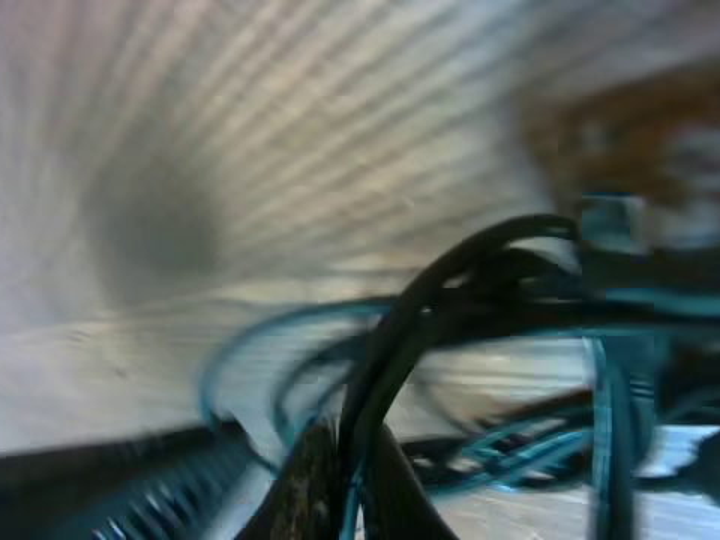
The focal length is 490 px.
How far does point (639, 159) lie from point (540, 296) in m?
0.039

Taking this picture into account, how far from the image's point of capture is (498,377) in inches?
6.09

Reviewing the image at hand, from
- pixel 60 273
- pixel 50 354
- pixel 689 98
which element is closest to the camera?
pixel 689 98

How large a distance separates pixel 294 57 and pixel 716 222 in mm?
107

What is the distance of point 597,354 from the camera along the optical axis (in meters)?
0.128

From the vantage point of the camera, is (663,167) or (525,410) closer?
(663,167)

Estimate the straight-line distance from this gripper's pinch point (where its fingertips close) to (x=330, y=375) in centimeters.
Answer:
11.0

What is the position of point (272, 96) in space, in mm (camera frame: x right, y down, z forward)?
(-25, -50, 141)

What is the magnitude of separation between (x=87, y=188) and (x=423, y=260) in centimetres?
17.1

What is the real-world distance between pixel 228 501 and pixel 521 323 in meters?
0.105

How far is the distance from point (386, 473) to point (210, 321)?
0.180 m

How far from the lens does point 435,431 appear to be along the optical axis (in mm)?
187

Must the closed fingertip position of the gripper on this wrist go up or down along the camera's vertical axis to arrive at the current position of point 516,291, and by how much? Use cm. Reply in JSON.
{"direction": "up", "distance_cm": 2.9}

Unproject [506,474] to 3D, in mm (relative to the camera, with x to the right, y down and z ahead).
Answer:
(53, 74, 176)

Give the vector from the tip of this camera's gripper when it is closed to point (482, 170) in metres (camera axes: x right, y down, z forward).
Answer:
(0.030, -0.059, 0.024)

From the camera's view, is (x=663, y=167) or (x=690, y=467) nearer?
(x=663, y=167)

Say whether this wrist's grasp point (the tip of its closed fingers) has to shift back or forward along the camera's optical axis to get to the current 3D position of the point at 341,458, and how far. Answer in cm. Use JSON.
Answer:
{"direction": "back", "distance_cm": 1.9}

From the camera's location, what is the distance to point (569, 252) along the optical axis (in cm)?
11.7

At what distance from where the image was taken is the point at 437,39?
0.354 ft

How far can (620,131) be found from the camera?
99 millimetres

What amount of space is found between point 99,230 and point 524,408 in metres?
0.213

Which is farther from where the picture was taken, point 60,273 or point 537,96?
point 60,273

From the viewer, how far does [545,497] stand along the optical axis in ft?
0.573

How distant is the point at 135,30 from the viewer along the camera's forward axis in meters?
0.155

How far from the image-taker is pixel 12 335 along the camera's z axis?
17.66 inches

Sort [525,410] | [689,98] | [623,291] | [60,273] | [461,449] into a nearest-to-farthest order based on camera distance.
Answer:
[689,98], [623,291], [525,410], [461,449], [60,273]

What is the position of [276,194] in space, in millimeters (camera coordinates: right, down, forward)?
(-28, -25, 162)
